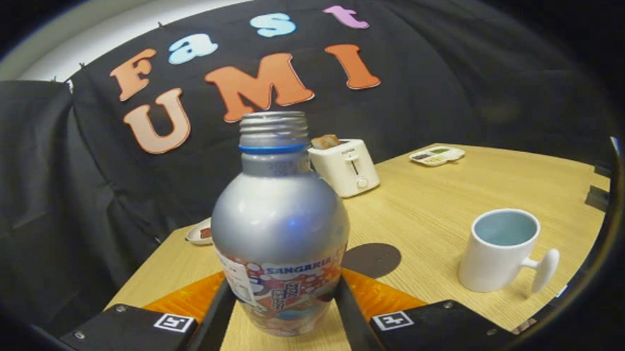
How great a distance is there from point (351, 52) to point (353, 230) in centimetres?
66.6

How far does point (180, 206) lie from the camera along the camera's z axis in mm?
745

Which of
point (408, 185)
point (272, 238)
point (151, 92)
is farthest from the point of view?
point (151, 92)

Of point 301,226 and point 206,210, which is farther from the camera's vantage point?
point 206,210

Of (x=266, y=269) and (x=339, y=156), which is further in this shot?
(x=339, y=156)

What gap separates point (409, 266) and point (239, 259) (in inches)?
8.50

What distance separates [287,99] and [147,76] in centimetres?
51.4

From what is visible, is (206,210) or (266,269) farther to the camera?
(206,210)

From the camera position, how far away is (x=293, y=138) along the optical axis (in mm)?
86

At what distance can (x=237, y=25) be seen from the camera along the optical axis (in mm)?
605

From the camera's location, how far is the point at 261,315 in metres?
0.101

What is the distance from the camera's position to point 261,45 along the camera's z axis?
0.637 m

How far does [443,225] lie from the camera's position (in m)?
0.274

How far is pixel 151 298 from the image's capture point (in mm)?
281

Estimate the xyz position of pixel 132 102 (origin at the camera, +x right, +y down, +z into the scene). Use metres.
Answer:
(-0.625, -0.323, 0.608)

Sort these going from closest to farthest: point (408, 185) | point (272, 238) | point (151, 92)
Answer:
point (272, 238) → point (408, 185) → point (151, 92)

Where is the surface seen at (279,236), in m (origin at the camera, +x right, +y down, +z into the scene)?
(-0.011, 0.025, 0.079)

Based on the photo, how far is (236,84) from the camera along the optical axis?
66.3cm

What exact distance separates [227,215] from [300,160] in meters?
0.038

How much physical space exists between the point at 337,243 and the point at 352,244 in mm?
230

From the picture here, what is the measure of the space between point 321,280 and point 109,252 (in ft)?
2.972

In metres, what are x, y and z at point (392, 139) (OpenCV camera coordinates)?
(0.280, -0.144, 0.770)

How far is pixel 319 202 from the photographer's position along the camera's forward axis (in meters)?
0.088
